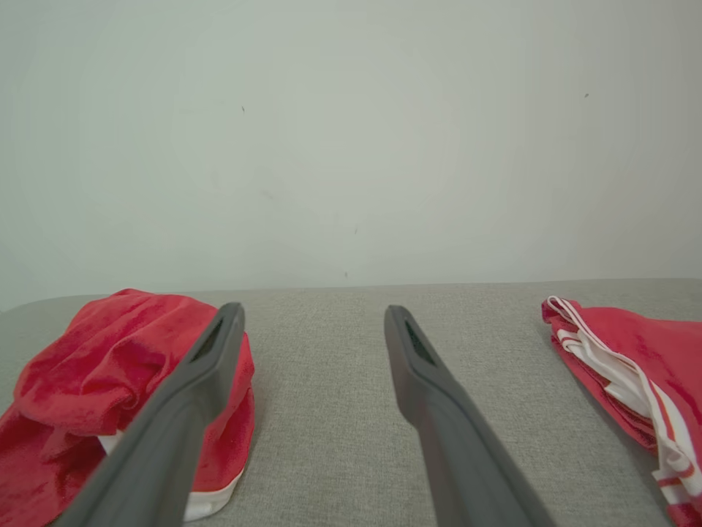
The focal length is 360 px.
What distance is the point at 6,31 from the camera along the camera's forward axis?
23.36 inches

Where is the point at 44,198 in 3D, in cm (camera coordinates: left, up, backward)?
(68.4, 14.5, -73.2)

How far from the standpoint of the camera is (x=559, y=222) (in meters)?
0.659

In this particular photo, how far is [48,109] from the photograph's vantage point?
64.9cm

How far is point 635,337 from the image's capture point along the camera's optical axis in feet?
0.903

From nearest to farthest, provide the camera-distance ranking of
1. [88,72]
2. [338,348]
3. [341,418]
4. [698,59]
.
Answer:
[341,418] < [338,348] < [698,59] < [88,72]

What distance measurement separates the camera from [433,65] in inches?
22.55

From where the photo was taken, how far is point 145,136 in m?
0.658

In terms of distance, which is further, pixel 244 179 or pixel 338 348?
pixel 244 179

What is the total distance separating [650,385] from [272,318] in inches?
12.12

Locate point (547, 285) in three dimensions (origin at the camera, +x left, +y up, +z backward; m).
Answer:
(-0.224, -0.026, -0.433)

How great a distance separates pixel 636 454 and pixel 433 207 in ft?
1.632

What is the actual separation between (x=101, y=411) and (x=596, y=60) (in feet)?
2.379

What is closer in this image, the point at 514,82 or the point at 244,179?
the point at 514,82

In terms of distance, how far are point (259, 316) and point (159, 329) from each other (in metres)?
0.184

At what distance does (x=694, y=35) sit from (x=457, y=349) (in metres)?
0.603

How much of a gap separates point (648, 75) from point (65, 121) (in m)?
1.016

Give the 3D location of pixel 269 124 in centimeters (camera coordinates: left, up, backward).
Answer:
(14.6, 24.8, -63.1)

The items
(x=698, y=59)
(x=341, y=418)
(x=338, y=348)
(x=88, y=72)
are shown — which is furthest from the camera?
(x=88, y=72)

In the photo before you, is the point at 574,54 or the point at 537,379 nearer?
the point at 537,379

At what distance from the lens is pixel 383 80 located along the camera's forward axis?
58.8 cm

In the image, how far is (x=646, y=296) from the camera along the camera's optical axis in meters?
0.399

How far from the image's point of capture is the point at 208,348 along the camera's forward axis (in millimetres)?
86
